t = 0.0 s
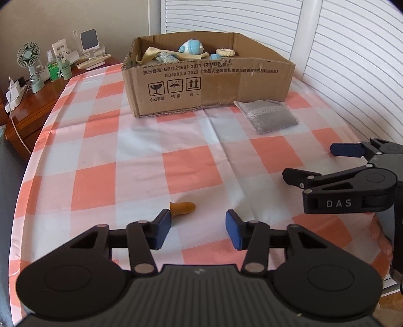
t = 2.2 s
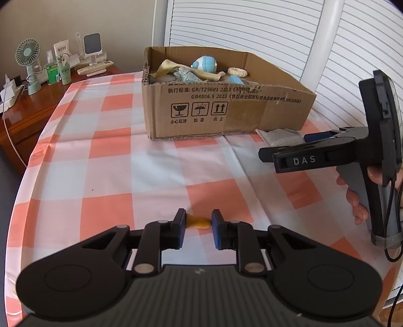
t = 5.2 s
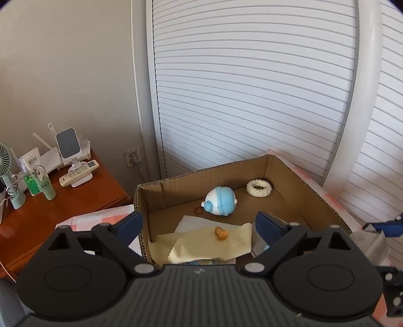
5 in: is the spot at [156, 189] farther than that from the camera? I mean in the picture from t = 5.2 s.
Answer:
Yes.
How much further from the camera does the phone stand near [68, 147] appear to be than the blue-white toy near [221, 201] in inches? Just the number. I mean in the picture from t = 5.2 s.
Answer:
6.4
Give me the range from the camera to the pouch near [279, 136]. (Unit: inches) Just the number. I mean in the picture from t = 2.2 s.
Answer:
9.5
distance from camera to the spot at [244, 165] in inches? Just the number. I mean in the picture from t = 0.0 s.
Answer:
7.9
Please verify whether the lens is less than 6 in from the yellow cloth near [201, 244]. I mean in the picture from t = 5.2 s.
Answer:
No.
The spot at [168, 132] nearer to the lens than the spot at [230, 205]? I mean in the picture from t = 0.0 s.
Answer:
No.
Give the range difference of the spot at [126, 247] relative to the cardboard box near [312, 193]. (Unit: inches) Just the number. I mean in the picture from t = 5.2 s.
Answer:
-6.8
